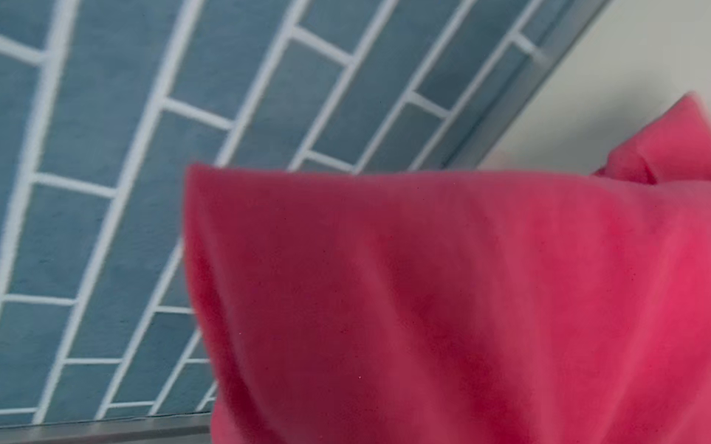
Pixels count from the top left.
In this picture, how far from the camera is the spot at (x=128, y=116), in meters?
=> 0.266 meters.
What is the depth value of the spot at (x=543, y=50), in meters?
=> 0.314 meters.
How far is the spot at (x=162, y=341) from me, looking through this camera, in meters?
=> 0.376 meters.
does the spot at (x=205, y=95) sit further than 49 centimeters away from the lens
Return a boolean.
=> False
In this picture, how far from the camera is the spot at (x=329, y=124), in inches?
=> 12.0 inches.
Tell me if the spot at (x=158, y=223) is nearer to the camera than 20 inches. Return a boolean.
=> True
